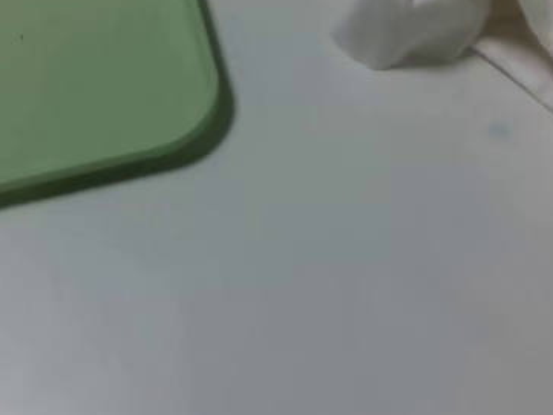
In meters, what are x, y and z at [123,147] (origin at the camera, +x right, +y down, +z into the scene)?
(-0.057, -0.022, 0.342)

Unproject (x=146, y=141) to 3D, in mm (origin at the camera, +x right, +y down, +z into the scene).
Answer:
(-48, -25, 344)

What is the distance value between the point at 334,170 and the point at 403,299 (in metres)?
0.055

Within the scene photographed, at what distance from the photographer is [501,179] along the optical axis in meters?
0.347

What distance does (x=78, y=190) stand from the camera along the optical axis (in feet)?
1.128

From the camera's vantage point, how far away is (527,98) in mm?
363

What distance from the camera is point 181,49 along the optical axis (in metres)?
0.363

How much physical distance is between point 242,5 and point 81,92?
0.077 metres

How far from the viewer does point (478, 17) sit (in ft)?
1.141

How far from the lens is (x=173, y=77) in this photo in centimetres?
35.7

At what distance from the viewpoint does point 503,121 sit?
0.358m

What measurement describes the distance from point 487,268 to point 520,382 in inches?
1.57

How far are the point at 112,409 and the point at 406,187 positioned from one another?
0.131 m

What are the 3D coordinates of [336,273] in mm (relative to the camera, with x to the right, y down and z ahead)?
(21, 23, 330)

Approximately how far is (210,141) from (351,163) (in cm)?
5.3

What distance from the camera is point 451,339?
1.050 feet

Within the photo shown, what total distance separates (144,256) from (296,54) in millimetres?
103

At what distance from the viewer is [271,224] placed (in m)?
0.338
